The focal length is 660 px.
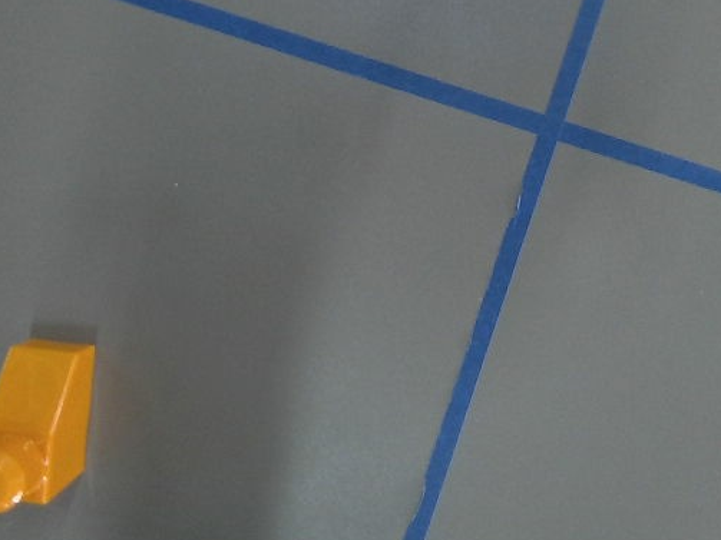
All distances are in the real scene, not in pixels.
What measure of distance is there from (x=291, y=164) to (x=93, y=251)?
103mm

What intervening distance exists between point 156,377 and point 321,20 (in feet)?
0.614

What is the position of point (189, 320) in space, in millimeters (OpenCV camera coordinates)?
(-82, 24, 322)

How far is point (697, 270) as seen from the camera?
1.035 feet

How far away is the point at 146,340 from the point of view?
0.323 m

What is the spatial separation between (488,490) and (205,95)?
0.234m

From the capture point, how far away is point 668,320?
31.8 centimetres

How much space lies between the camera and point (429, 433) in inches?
12.79

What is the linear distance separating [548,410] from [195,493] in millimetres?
177

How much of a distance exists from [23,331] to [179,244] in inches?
3.38

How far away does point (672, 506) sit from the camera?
0.326 meters

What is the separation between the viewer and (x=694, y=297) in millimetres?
317

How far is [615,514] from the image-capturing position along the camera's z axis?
1.073ft

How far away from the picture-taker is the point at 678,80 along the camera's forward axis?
1.008 ft

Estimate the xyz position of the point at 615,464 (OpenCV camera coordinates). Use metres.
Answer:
(0.126, 0.096, 0.325)

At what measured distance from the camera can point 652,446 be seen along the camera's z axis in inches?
12.74

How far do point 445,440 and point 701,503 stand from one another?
132 millimetres

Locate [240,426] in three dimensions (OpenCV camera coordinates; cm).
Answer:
(-5.8, 7.6, 32.6)
